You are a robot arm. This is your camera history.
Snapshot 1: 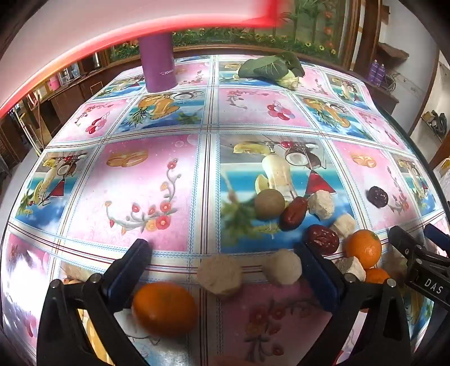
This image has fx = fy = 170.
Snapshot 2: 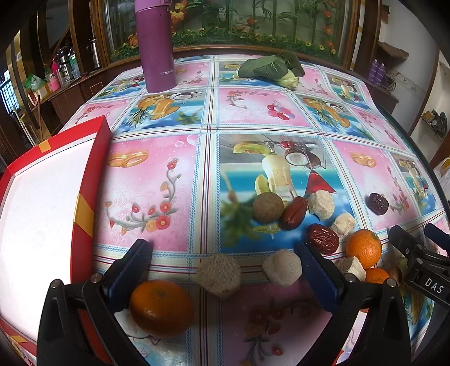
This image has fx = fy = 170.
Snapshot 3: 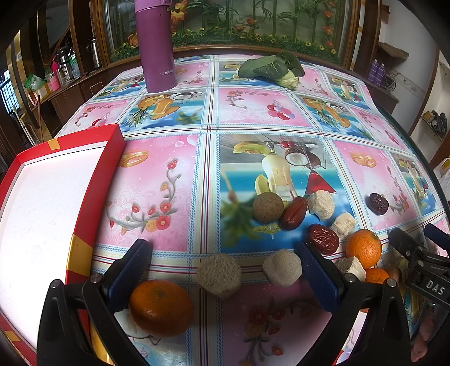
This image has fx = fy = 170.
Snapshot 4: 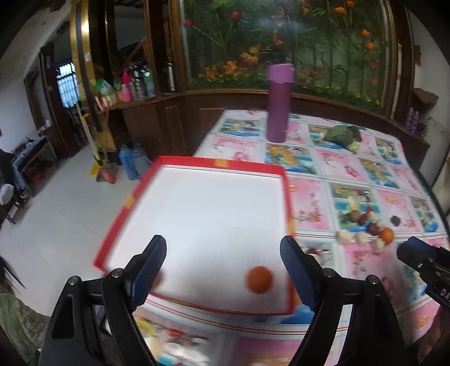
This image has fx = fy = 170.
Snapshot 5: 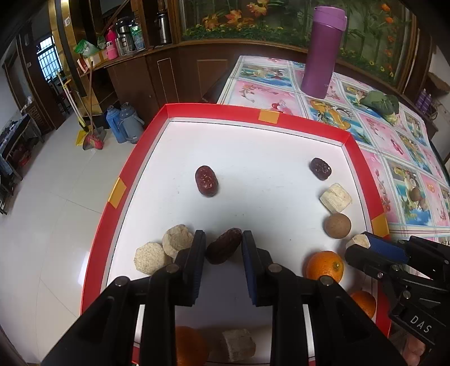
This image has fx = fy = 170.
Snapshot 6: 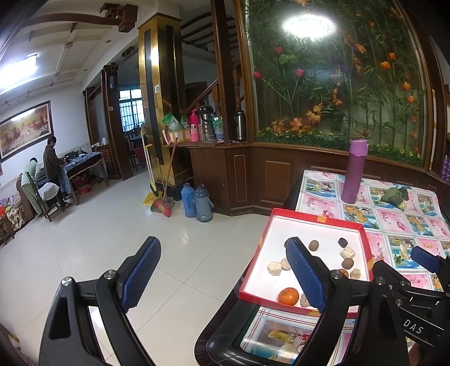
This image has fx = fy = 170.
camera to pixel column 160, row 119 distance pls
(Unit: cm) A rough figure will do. Pixel column 160, row 119 sits about 179 cm away.
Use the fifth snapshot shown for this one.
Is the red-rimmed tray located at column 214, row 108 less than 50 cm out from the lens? yes
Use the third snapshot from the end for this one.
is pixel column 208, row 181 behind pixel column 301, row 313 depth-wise yes
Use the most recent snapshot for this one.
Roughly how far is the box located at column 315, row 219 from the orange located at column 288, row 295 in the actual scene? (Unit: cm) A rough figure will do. Around 24 cm, point to point.
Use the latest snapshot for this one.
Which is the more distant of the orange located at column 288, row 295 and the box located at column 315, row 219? The box, I'd say.
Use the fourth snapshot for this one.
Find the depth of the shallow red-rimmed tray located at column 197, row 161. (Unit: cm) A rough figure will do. Roughly 34 cm from the viewpoint.
